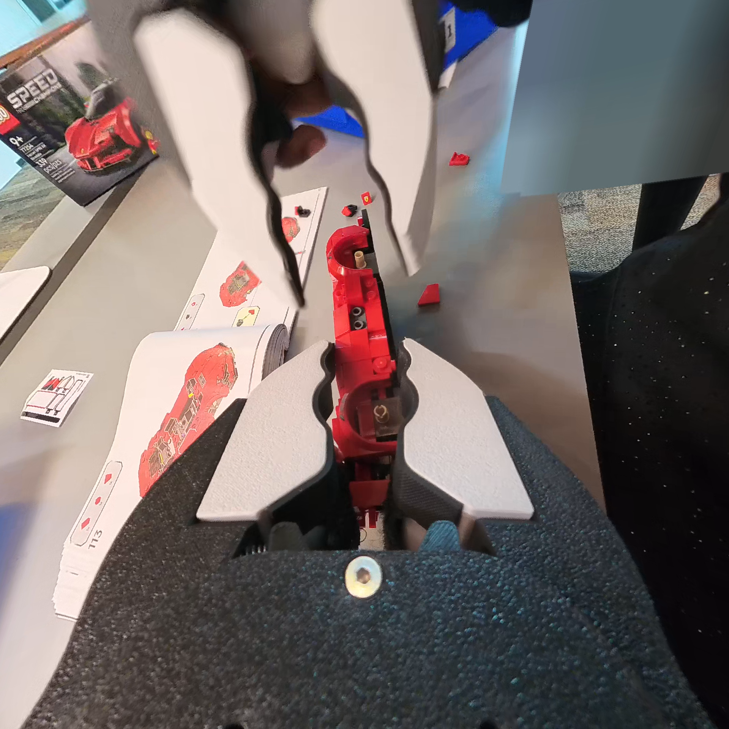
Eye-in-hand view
How big is the depth gap between point (x=663, y=502) and point (x=492, y=403) in inches? Number only.
2.0

Is point (x=415, y=403) in front of point (x=124, y=463), as seen from the camera? Yes or no?
Yes

What's the distance to point (x=663, y=512) from the camera position in inches? Number only.
5.5

Which one is closer to the lens, point (x=303, y=576) or point (x=589, y=462), in this image?
point (x=303, y=576)

What's the distance between point (x=589, y=462) and point (x=303, y=576) in inches? Number only.
6.1

I'd like to know the distance between point (x=415, y=403) and point (x=663, y=502). Give it in inches. Number only.
5.5

